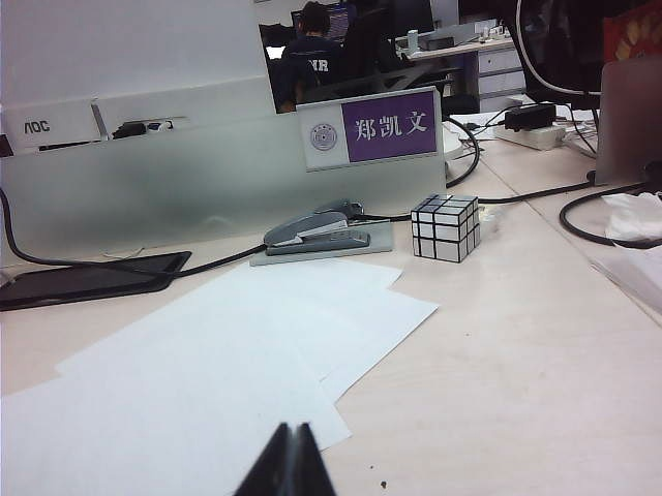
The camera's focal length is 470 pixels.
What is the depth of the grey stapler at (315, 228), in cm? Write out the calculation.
Actual span ~ 5.0 cm
Edge pixels: (314, 211), (318, 250)
Span in pixels = sqrt((318 - 314)**2 + (250 - 211)**2) = 39 px
Distance from the camera = focal length * actual span / span in pixels = 470 * 5.0 / 39 = 60.3 cm
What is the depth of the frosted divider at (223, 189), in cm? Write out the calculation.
Actual span ~ 15.8 cm
Edge pixels: (215, 127), (230, 234)
Span in pixels = sqrt((230 - 215)**2 + (234 - 127)**2) = 108 px
Distance from the camera = focal length * actual span / span in pixels = 470 * 15.8 / 108 = 68.8 cm
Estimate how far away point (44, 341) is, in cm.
50.1
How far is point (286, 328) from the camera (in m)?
0.45
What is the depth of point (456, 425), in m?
0.31
